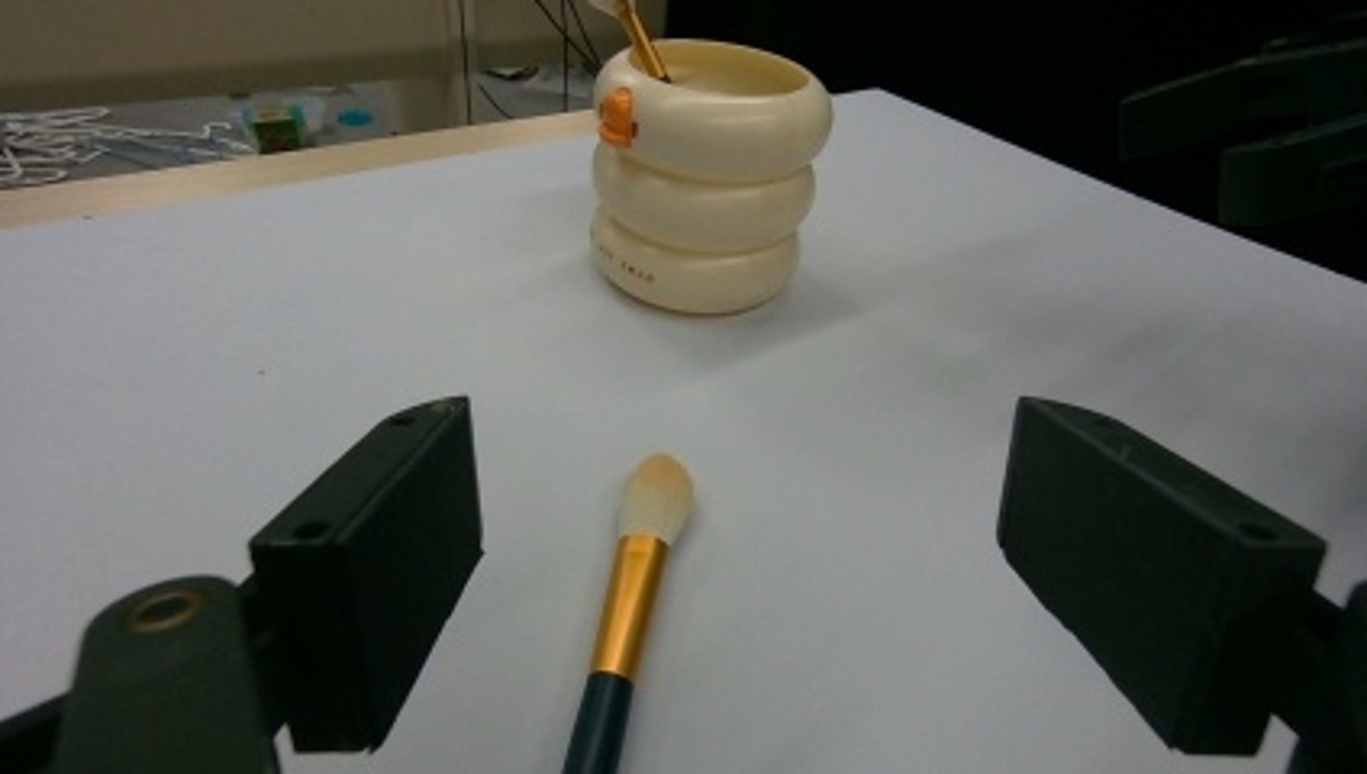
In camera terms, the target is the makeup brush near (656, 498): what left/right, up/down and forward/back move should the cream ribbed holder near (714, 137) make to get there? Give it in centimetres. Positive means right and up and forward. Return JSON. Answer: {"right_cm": -2.1, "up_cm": -13.2, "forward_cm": -4.3}
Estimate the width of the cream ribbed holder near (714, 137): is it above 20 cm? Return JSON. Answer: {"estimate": false}
